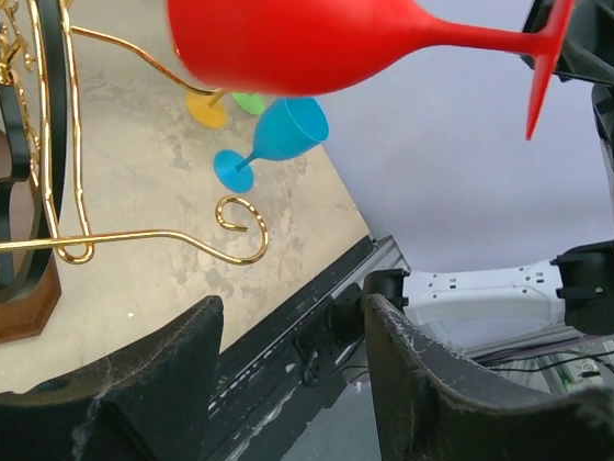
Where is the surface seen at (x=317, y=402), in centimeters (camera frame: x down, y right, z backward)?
(24.3, 1.5, -60.1)

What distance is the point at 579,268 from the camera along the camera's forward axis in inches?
18.88

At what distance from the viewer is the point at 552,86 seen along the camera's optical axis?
2.181ft

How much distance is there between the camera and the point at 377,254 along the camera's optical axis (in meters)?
0.868

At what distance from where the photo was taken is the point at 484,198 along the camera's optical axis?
0.787 m

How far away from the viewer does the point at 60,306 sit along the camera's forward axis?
42.6 centimetres

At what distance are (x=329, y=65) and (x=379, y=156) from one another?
703 mm

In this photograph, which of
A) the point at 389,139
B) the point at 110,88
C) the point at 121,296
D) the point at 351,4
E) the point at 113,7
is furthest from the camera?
the point at 389,139

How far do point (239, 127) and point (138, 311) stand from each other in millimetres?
363

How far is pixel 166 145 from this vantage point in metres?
0.597

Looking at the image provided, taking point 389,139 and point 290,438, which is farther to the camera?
point 389,139

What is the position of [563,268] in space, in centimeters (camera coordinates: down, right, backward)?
(4.5, 30.4, -49.5)

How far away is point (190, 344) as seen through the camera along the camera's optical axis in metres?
0.108

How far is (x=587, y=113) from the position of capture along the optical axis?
0.652 meters

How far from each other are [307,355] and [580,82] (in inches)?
23.04

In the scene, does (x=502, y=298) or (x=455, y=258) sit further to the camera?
(x=455, y=258)

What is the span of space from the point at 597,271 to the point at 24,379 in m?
0.593

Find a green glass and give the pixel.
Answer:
(249, 102)
